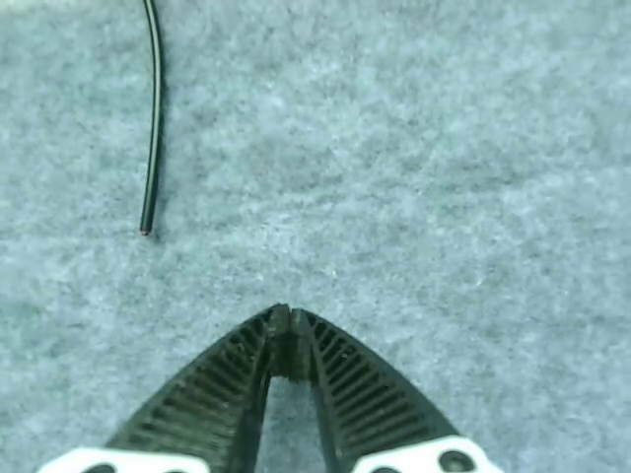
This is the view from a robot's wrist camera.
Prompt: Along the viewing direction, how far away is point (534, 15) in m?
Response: 0.135 m

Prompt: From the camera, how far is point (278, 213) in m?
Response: 0.132 m

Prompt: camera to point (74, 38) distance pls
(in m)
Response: 0.144 m

